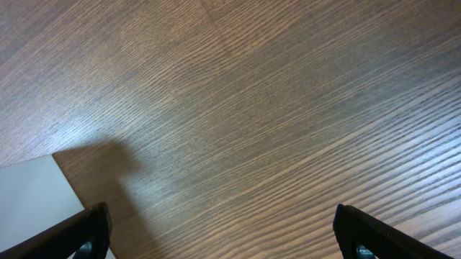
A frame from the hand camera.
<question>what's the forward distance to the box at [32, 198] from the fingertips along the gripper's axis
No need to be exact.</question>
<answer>Around 11cm to go.</answer>
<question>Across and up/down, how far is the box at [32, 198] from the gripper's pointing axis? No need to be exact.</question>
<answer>The gripper should go 20cm to the left and 9cm down.</answer>
